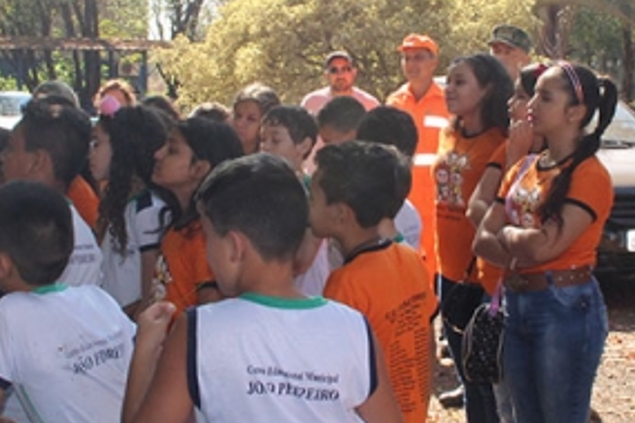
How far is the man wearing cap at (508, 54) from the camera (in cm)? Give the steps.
Opposite edges: (495, 26), (527, 65)
Actual span ≈ 29.7 cm
Span in the image = √((527 − 495)² + (65 − 26)²) = 50 px
Focal length ≈ 1310 px
Depth = focal length × actual span ÷ span in the image = 1310 × 29.7 ÷ 50 = 778.1 cm
